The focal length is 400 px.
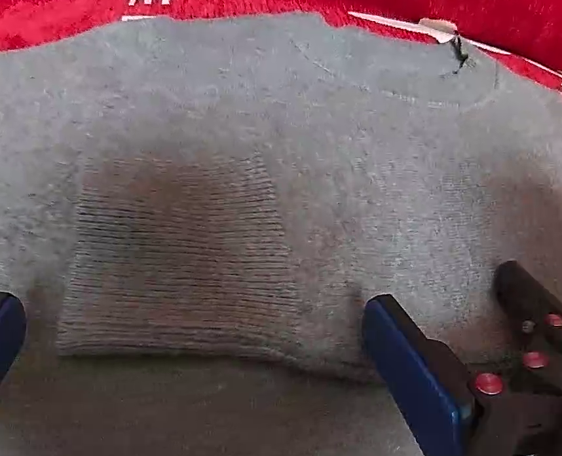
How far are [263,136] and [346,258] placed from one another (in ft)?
0.223

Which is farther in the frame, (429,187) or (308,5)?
(308,5)

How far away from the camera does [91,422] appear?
104 millimetres

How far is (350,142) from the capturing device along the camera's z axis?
19.1 cm

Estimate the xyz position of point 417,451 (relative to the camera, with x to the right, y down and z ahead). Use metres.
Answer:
(0.051, 0.078, 0.121)

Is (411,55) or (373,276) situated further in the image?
(411,55)

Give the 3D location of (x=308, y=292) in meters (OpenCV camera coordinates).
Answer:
(0.010, 0.023, 0.143)

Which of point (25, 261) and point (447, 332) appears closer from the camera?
point (25, 261)

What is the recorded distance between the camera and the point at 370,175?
0.596 feet

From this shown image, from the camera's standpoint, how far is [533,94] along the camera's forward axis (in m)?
0.264

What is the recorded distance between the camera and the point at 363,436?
0.121 meters

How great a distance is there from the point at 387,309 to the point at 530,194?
0.147 metres

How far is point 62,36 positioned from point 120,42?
66 millimetres

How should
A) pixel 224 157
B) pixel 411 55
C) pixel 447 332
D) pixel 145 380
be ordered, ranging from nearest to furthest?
pixel 145 380 < pixel 447 332 < pixel 224 157 < pixel 411 55

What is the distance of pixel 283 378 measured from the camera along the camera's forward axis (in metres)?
0.126

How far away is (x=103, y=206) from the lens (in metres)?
0.142

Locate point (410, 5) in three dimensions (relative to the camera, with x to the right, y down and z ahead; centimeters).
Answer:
(11.9, -17.9, 29.2)

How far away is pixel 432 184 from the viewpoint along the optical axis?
0.615ft

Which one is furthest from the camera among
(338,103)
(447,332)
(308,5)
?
(308,5)

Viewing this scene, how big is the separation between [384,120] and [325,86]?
0.037m

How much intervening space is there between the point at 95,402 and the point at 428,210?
153 mm

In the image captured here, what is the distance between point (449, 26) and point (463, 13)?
0.070 feet

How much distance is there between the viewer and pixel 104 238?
0.443ft
